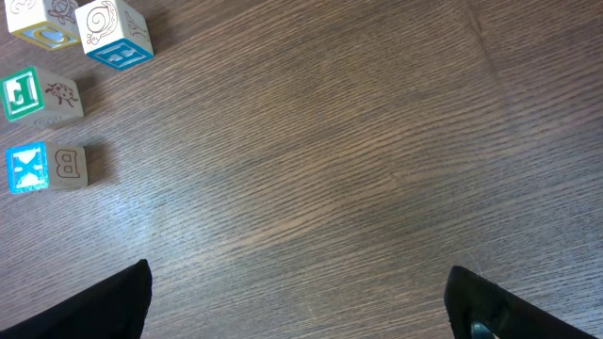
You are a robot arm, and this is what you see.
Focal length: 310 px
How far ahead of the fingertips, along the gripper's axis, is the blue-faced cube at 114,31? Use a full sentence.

The axial distance from the jaws to the blue-faced cube at 114,31 is 13.4 centimetres.

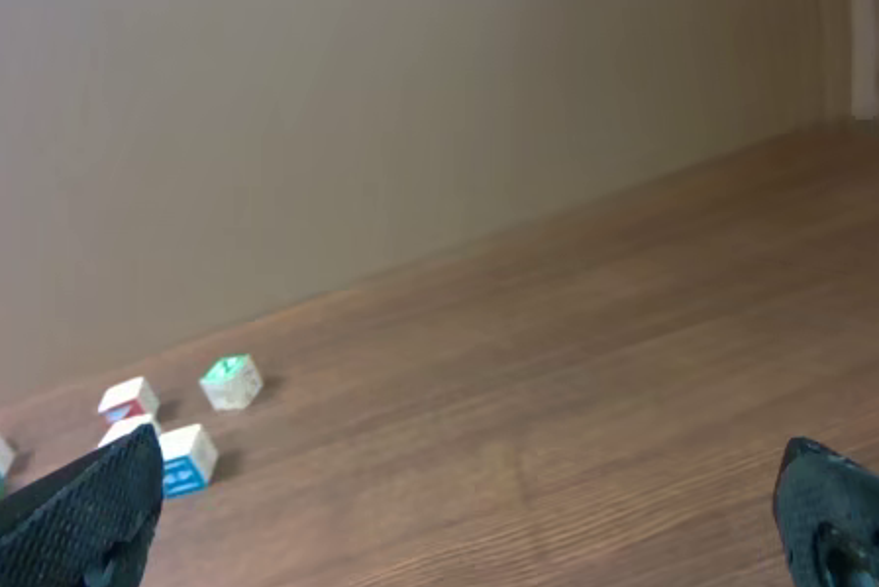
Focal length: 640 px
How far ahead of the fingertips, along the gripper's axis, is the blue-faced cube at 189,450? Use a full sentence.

The axial distance from the jaws to the blue-faced cube at 189,450 is 24.2 centimetres.

